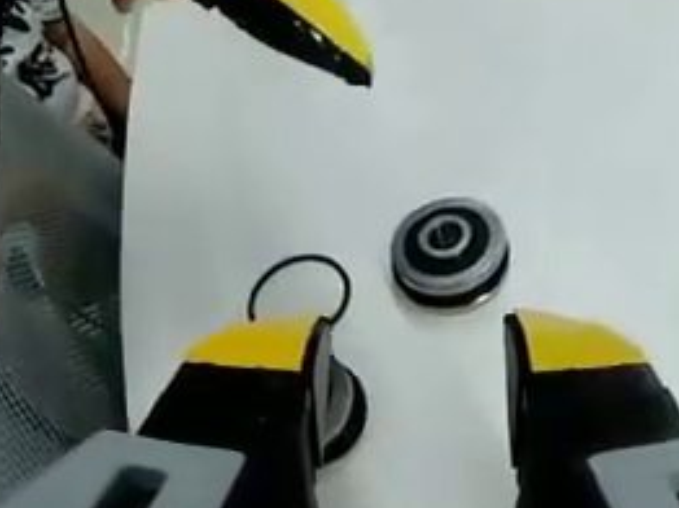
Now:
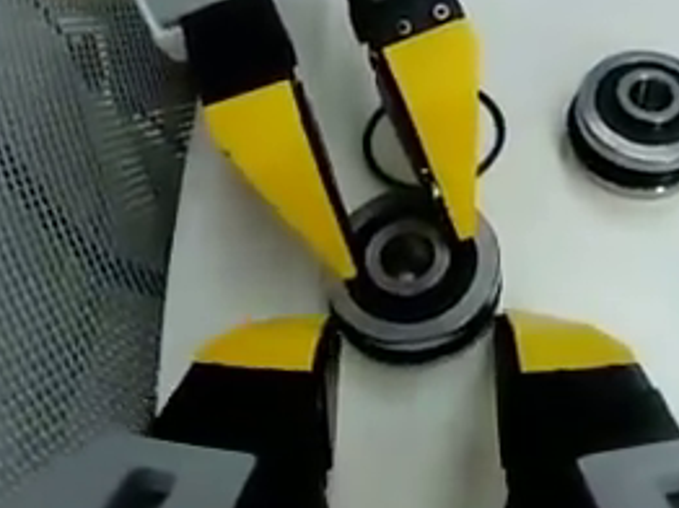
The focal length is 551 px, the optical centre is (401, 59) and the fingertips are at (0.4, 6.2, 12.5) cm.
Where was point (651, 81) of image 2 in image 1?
[445, 225]
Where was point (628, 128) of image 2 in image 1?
[435, 264]
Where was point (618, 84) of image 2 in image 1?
[419, 234]
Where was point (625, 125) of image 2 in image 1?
[433, 262]
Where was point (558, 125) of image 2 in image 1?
[387, 271]
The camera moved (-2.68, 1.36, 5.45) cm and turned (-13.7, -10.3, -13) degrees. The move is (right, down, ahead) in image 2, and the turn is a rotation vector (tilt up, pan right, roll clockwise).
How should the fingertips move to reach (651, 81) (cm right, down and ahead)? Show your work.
Match in image 1: (445, 225)
Lens distortion: too large to triangulate
Depth ≈ 14.3 cm
Right of the camera ≈ 7.0 cm
Down from the camera ≈ 0.6 cm
Offset = (right, down, depth) - fingertips = (7.0, 0.6, 14.3) - (0.4, 6.2, 12.5) = (6.6, -5.6, 1.8) cm
Between the fingers? no
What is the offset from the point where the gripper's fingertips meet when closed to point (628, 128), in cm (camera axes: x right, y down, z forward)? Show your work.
Match in image 1: (435, 264)
Lens distortion: too large to triangulate
Depth ≈ 13.6 cm
Right of the camera ≈ 6.0 cm
Down from the camera ≈ 1.8 cm
Offset = (right, down, depth) - fingertips = (6.0, 1.8, 13.6) - (0.4, 6.2, 12.5) = (5.6, -4.4, 1.1) cm
Between the fingers? no
